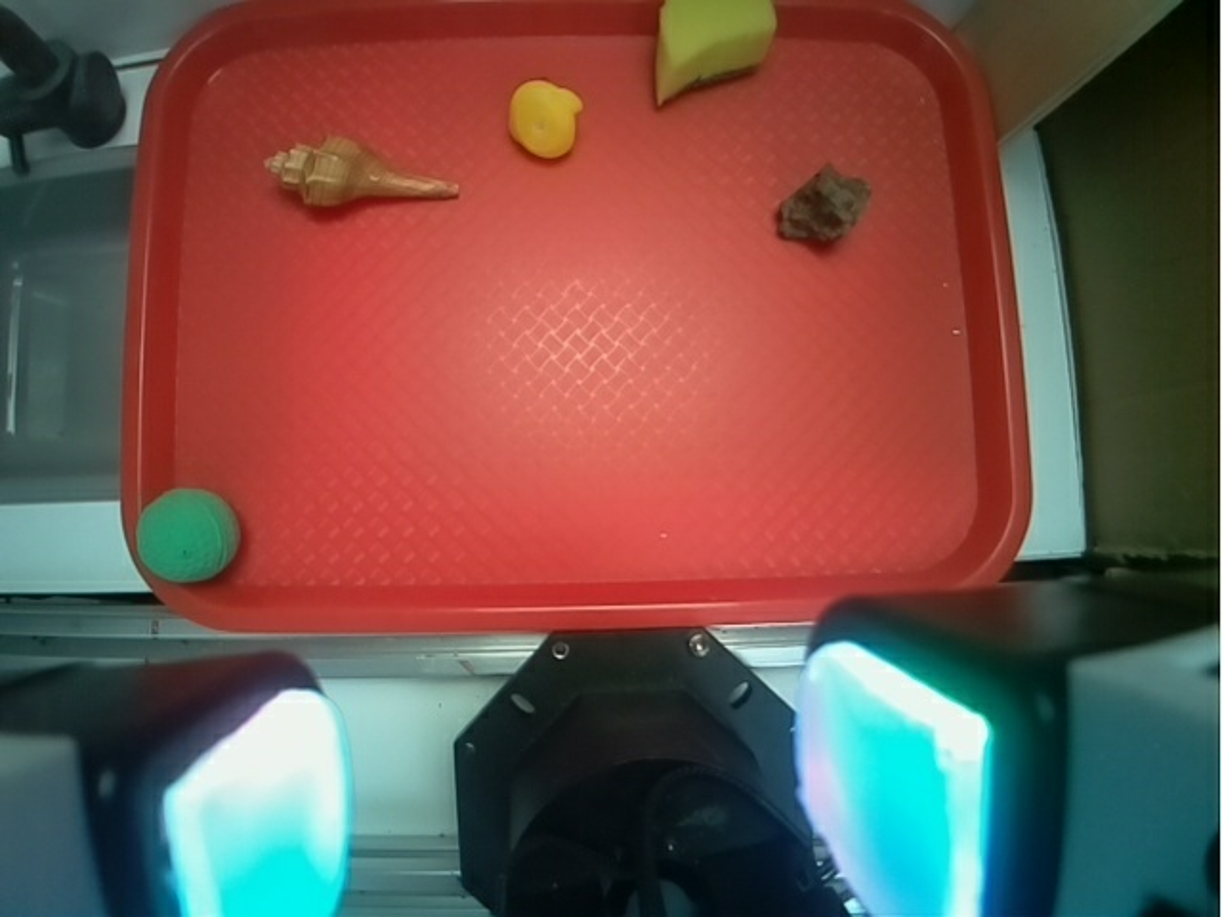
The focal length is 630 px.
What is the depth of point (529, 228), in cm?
29.7
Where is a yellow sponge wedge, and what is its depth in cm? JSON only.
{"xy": [711, 48], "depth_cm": 27.9}
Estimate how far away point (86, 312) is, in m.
0.301
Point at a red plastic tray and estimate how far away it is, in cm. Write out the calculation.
Position in the image: (571, 480)
Edges: (128, 316), (1016, 316)
Span in pixels = 1016 - 128 = 888 px
Physical span ≈ 41.7 cm
Distance from the camera = focal length × physical span / span in pixels = 630 × 41.7 / 888 = 29.6 cm
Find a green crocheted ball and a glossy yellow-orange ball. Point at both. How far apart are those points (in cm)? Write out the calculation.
Green crocheted ball: pixel (188, 533), depth ≈ 26.5 cm
Glossy yellow-orange ball: pixel (548, 119), depth ≈ 28.2 cm
Gap across the image ≈ 24.3 cm
Depth gap = 28.2 - 26.5 = 1.7 cm
Straight-line distance = √(gap across the image² + depth gap²) = √(24.3² + 1.7²) = 24.4 cm
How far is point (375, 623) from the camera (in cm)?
27.8
